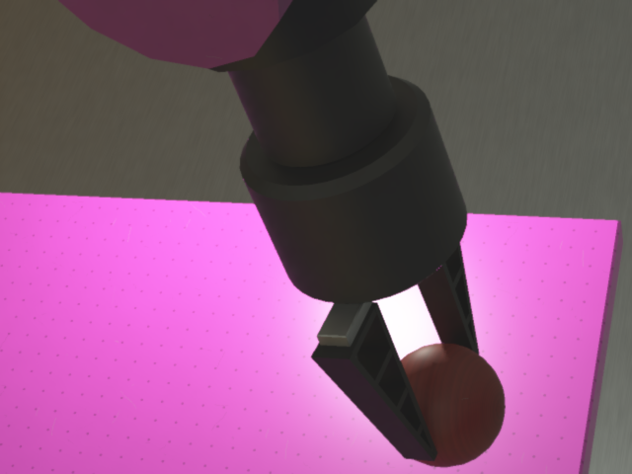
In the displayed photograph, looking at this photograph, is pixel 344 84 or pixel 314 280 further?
pixel 314 280

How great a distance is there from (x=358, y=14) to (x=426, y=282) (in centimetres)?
18.2

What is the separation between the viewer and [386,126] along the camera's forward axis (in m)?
0.58

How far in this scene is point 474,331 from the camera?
0.71 metres

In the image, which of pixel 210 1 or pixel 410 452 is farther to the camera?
pixel 410 452

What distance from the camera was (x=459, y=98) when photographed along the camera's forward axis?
2.19 m

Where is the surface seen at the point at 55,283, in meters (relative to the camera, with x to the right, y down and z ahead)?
(-0.208, 0.038, 1.216)

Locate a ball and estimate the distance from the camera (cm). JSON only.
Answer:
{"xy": [456, 401], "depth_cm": 66.9}

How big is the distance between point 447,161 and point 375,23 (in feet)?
5.75

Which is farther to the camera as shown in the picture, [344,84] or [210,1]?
[344,84]

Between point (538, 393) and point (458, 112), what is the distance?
3.814 ft

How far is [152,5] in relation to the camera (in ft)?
1.70

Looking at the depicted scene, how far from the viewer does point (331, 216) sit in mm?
580

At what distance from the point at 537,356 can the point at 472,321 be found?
1.234 feet

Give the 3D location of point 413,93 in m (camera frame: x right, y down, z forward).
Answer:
(0.038, -0.057, 0.601)

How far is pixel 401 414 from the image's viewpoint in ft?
2.10

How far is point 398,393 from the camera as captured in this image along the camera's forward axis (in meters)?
0.64

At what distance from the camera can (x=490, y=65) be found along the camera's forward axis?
2222mm
